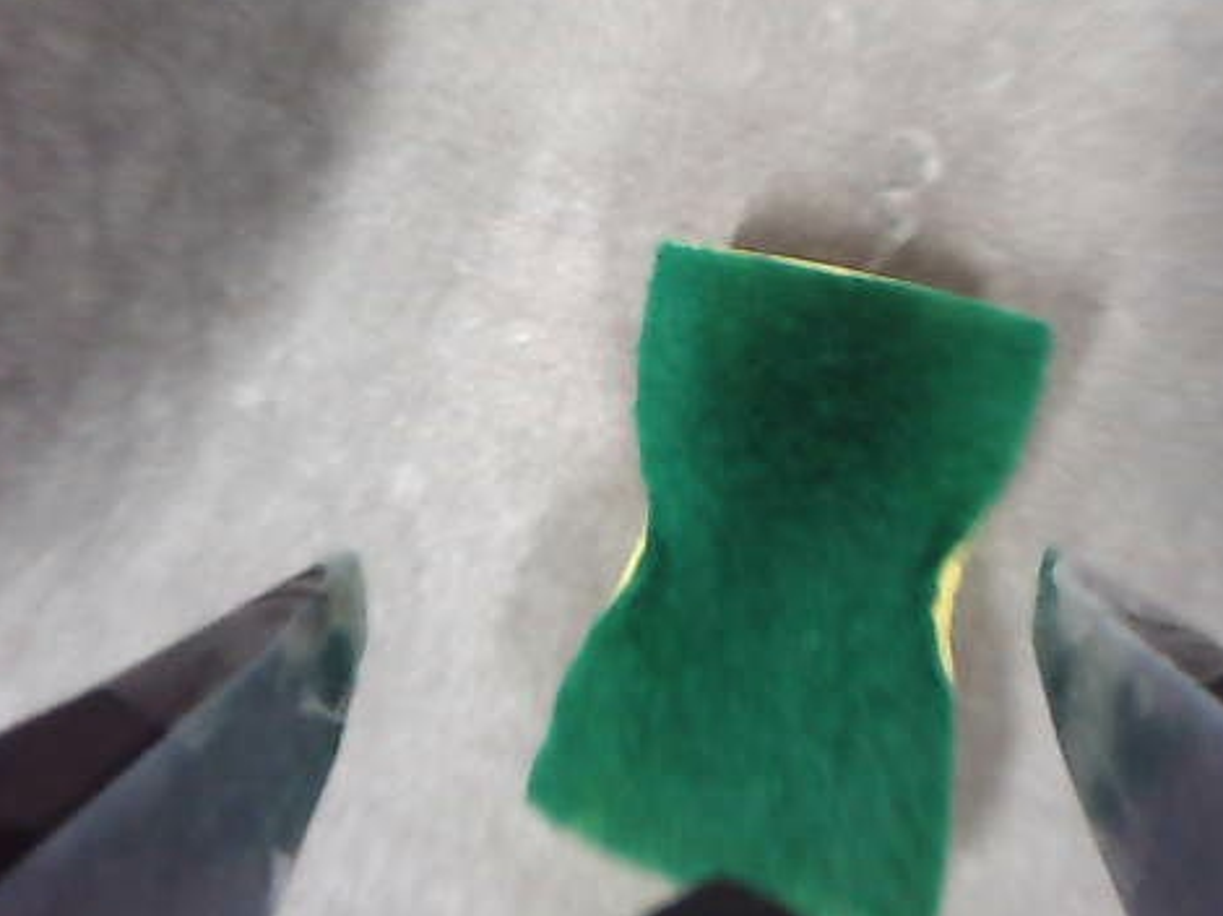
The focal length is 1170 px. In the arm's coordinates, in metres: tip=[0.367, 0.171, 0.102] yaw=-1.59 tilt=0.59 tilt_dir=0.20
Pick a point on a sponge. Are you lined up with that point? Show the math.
Sponge: pixel (753, 724)
Going straight down, the gripper lands at: (748, 588)
Error right in the picture ≈ 0.001 m
Error up in the picture ≈ -0.021 m
Picture right, in the arm's axes = (cos(yaw), sin(yaw)) = (cos(-1.59), sin(-1.59)) = (-0.019, -1.000)
Picture up, in the arm's axes = (-sin(yaw), cos(yaw)) = (1.000, -0.019)
Move = error right * picture right + error up * picture up = 0.001 * (-0.019, -1.000) + (-0.021) * (1.000, -0.019) = (-0.021, -0.001) m
Goal = tip + move = (0.367, 0.171) + (-0.021, -0.001) = (0.346, 0.170) m
Distance to move = sqrt((-0.021)^2 + (-0.001)^2) = 0.021 m
Lined up (within 0.02 m)? 0.021 >= 0.02, so no
